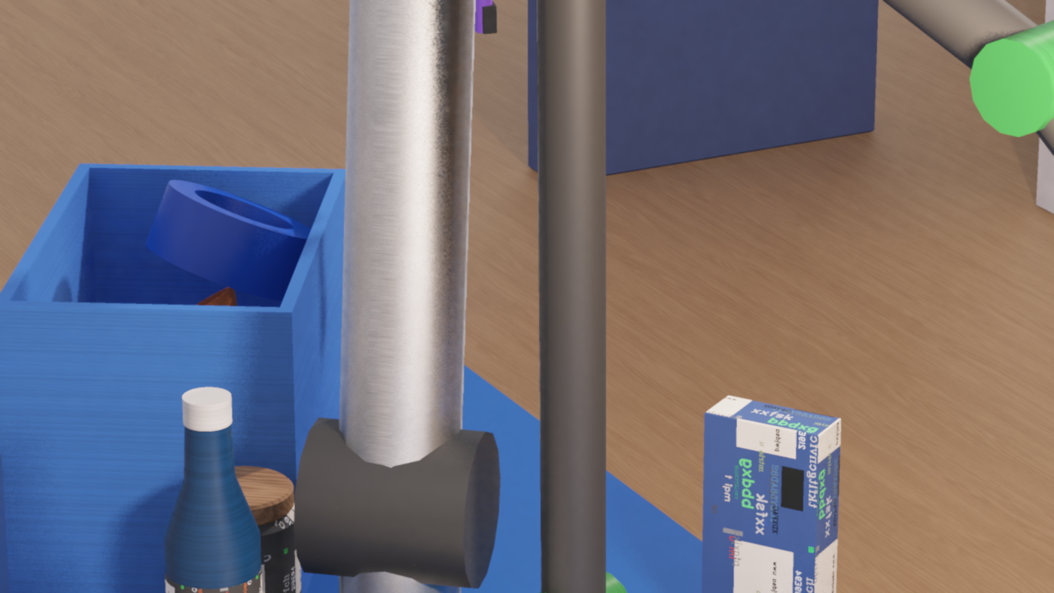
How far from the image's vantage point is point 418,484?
223.8cm

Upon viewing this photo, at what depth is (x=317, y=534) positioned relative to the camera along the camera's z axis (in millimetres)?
2253

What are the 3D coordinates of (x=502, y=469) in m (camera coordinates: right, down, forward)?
(-0.018, 0.129, 2.675)

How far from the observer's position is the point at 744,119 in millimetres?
5727

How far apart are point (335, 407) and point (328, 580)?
163 millimetres

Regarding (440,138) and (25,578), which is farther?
(25,578)

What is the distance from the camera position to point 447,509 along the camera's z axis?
2.231 meters

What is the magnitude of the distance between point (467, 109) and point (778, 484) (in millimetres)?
325

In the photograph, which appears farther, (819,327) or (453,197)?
(819,327)

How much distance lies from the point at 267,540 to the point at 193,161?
3427mm

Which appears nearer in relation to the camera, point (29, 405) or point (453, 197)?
point (453, 197)

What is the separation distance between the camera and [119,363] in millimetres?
2387

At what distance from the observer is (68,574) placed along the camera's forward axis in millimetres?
2444

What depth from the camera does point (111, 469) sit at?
7.922 feet

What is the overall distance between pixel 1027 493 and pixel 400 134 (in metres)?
2.399

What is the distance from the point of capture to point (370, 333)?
2.234m

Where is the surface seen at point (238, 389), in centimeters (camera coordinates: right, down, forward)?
(-19.2, 6.2, 238.7)
